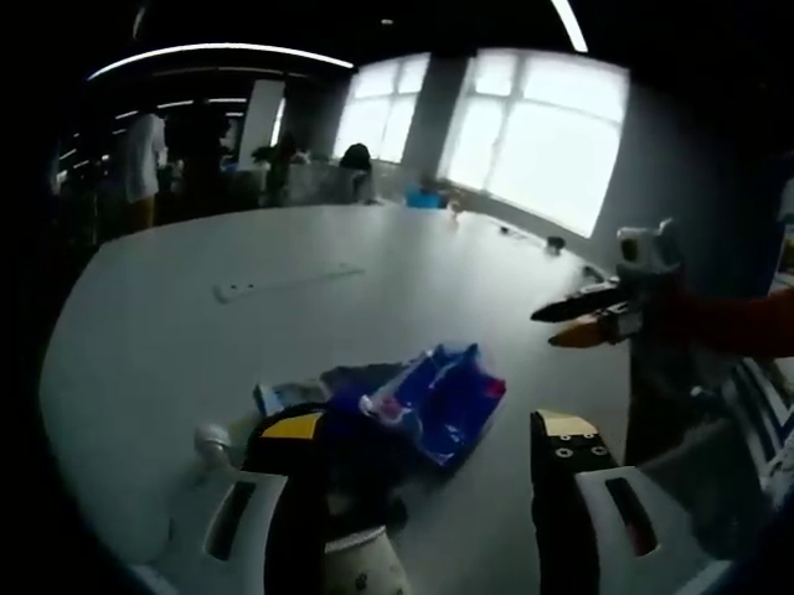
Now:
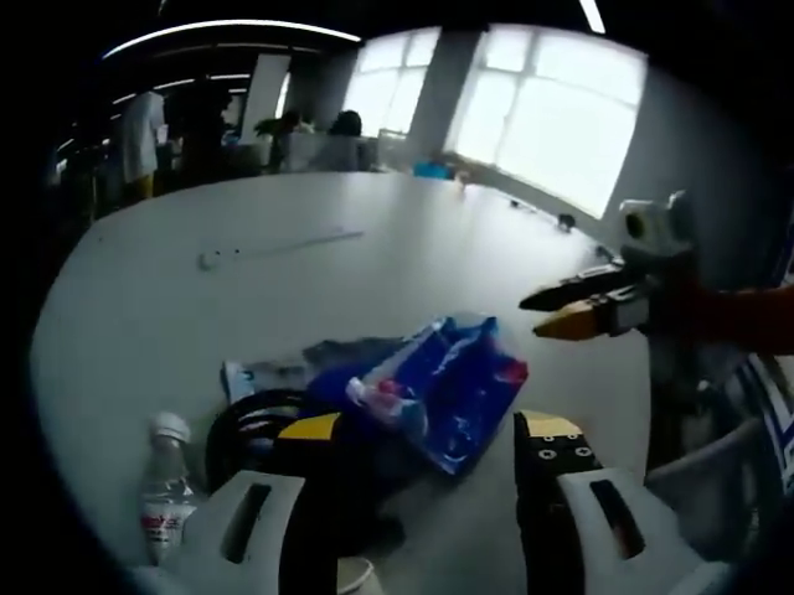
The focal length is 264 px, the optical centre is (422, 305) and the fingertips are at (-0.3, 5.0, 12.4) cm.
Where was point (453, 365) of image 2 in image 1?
[441, 383]
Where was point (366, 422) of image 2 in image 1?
[374, 428]
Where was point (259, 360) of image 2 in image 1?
[285, 382]
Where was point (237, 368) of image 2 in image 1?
[269, 389]
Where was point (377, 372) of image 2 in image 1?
[382, 390]
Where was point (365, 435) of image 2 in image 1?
[375, 438]
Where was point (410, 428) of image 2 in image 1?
[409, 432]
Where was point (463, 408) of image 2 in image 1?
[452, 417]
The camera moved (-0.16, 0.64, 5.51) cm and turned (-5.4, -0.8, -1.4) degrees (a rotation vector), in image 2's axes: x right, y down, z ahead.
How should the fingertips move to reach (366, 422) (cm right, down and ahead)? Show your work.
Same point in image 1: (374, 428)
Lens distortion: too large to triangulate
Estimated depth ~ 17.5 cm
Right of the camera ~ -4.1 cm
Down from the camera ~ 8.5 cm
From the fingertips = (right, down, depth) - fingertips = (-4.1, 8.5, 17.5) - (-0.3, 5.0, 12.4) = (-3.8, 3.5, 5.1) cm
Between the fingers? no
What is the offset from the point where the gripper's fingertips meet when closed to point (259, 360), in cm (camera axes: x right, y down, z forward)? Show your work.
Same point in image 1: (285, 382)
Lens distortion: too large to triangulate
Estimated depth ~ 20.1 cm
Right of the camera ~ -14.6 cm
Down from the camera ~ 4.9 cm
From the fingertips = (right, down, depth) - fingertips = (-14.6, 4.9, 20.1) - (-0.3, 5.0, 12.4) = (-14.3, -0.1, 7.7) cm
Between the fingers? no
